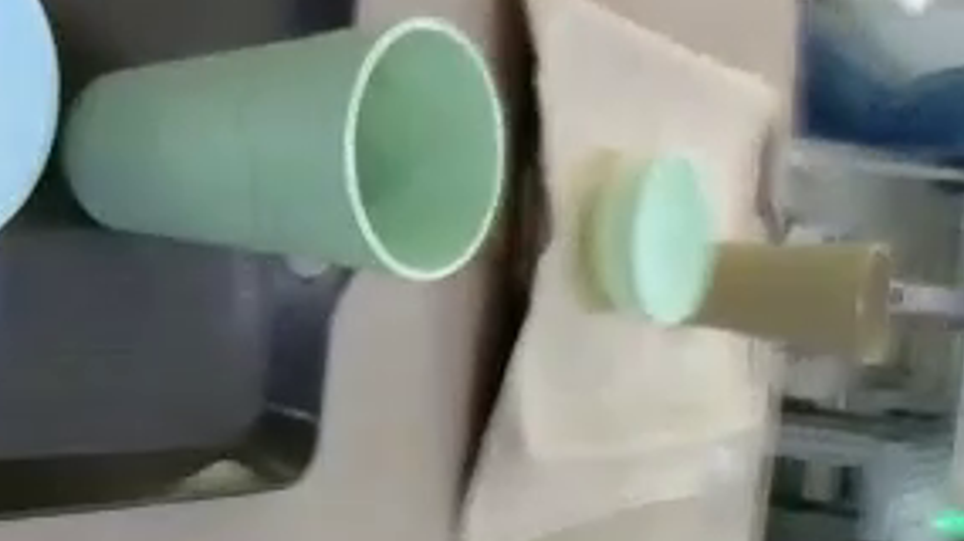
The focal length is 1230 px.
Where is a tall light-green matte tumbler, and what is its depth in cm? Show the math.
Location: (302, 130)
Endpoints: (285, 45), (285, 255)
Size in the image = 255 − 45 = 210 px
True size ≈ 7.0 cm
Distance from the camera = focal length × true size / size in the image = 1230 × 7.0 / 210 = 41.0 cm
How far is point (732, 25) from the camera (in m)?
0.983
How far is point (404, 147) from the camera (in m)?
0.452
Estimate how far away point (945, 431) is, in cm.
256.2
